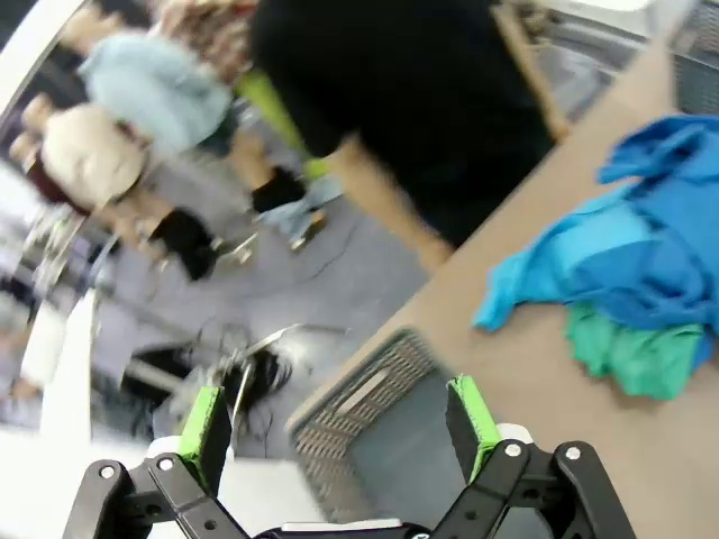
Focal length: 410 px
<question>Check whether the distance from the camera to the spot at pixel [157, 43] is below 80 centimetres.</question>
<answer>No</answer>
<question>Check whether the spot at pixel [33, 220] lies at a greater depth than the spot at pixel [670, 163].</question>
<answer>Yes</answer>
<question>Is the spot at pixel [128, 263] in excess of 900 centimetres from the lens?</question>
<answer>No</answer>
